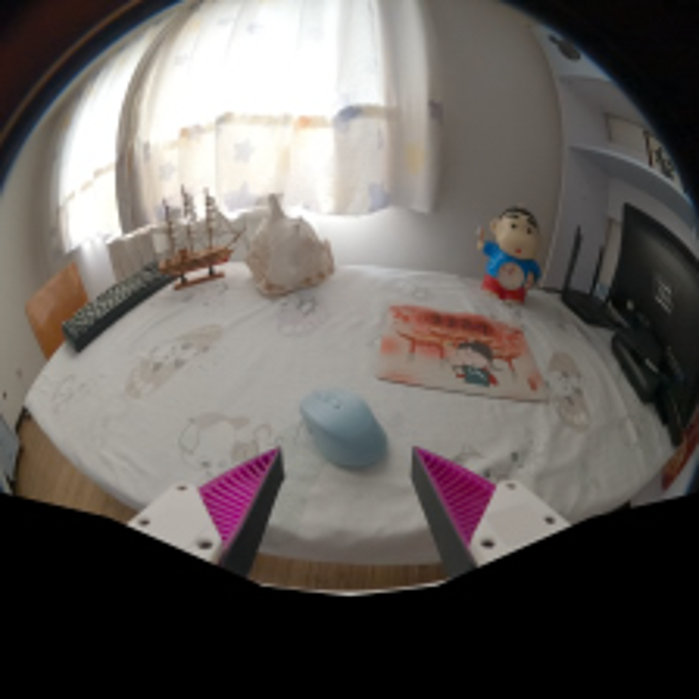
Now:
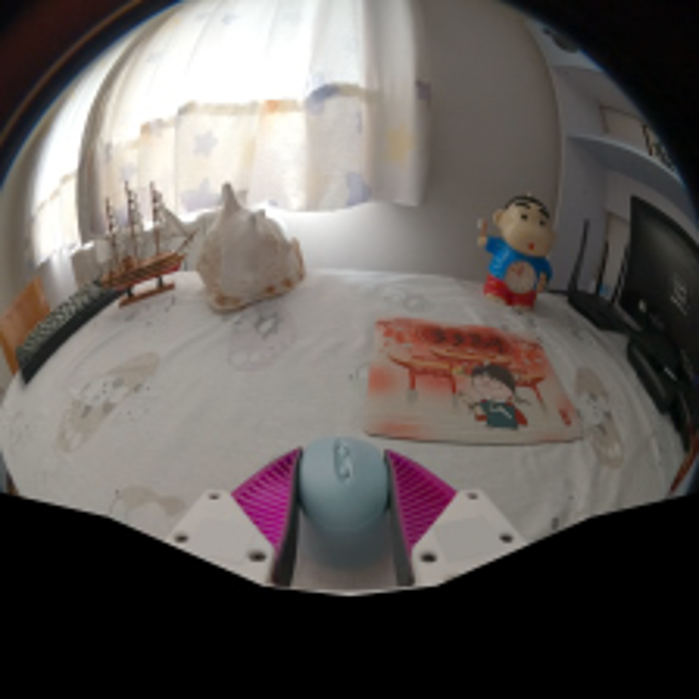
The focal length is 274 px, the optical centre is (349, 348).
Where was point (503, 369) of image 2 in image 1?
[485, 346]
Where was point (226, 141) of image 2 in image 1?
[262, 150]
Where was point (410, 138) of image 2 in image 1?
[423, 154]
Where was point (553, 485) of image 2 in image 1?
[515, 429]
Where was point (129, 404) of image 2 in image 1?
[199, 360]
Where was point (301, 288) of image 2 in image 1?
[332, 280]
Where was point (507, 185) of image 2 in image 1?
[510, 193]
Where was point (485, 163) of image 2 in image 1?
[491, 174]
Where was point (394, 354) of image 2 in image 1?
[401, 330]
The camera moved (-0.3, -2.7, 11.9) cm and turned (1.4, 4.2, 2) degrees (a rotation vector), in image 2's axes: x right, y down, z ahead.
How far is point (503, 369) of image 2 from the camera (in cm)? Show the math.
In image 1: (485, 346)
Lens distortion: too large to triangulate
Depth by eye ≈ 30.3 cm
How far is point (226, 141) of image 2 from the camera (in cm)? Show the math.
In image 1: (262, 150)
Lens distortion: too large to triangulate
Depth by eye ≈ 50.2 cm
